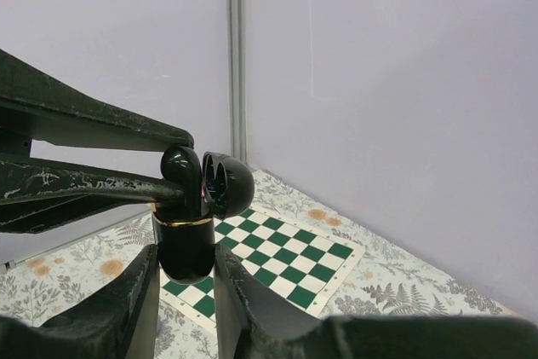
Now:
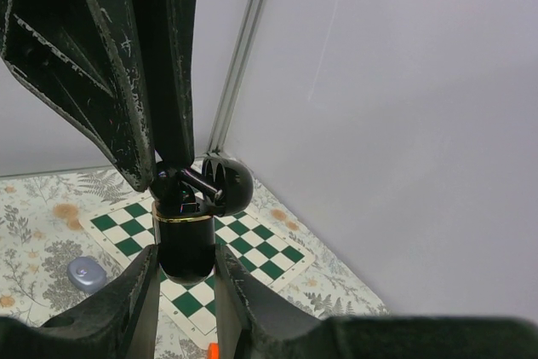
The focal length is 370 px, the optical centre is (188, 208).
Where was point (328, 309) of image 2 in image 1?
[391, 298]
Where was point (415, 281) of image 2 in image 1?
[479, 247]
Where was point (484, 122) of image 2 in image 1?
[496, 66]
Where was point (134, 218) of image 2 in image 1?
hidden
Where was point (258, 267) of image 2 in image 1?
[307, 273]
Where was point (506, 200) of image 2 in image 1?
out of view
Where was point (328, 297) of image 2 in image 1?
[388, 286]
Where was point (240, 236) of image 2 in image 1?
[282, 247]
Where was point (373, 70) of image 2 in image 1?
[364, 49]
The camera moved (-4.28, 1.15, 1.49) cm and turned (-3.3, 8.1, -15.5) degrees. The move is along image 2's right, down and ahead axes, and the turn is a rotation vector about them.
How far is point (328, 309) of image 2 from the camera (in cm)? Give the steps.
In image 1: (391, 298)
Lens distortion: small
With the camera's turn undone = (391, 298) rotated by (3.3, -8.1, 15.5) degrees = (300, 312)
Disparity in x = 300 − 328 = -28 px
Pixels from centre = 300 − 188 = 112 px
Depth = (focal length × move right − pixels from centre × move ahead) / disparity = (370 × (-4.28) − 112 × 1.49) / (-28) = (-1583.6 − 166.88) / (-28) = -1750.48 / (-28) = 62.5 cm
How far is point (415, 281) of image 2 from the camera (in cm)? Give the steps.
In image 1: (479, 247)
Lens distortion: small
With the camera's turn undone = (479, 247) rotated by (3.3, -8.1, 15.5) degrees = (385, 285)
Disparity in x = 385 − 415 = -30 px
Pixels from centre = 385 − 188 = 197 px
Depth = (focal length × move right − pixels from centre × move ahead) / disparity = (370 × (-4.28) − 197 × 1.49) / (-30) = (-1583.6 − 293.53) / (-30) = -1877.13 / (-30) = 62.6 cm
